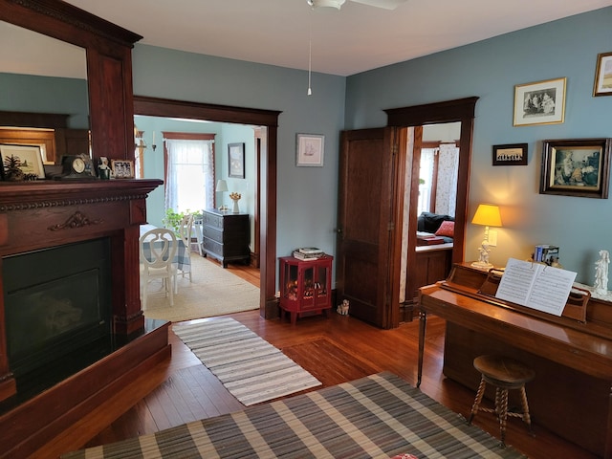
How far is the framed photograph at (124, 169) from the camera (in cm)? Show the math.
Edge pixels: (111, 169), (133, 169)
Real size ≈ 18.5 cm
Apparent size = 133 − 111 = 22 px
Focal length ≈ 430 px
Distance = focal length × real size ÷ apparent size = 430 × 18.5 ÷ 22 = 361.6 cm
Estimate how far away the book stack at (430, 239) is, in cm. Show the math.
Edge pixels: (416, 239), (443, 239)
Real size ≈ 36.6 cm
Apparent size = 443 − 416 = 27 px
Distance = focal length × real size ÷ apparent size = 430 × 36.6 ÷ 27 = 582.9 cm
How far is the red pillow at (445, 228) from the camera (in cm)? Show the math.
Edge pixels: (434, 233), (454, 233)
Real size ≈ 30.5 cm
Apparent size = 454 − 434 = 20 px
Distance = focal length × real size ÷ apparent size = 430 × 30.5 ÷ 20 = 655.8 cm
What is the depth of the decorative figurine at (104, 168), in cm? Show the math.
Edge pixels: (104, 156), (104, 179)
Real size ≈ 17.5 cm
Apparent size = 179 − 156 = 23 px
Distance = focal length × real size ÷ apparent size = 430 × 17.5 ÷ 23 = 327.2 cm
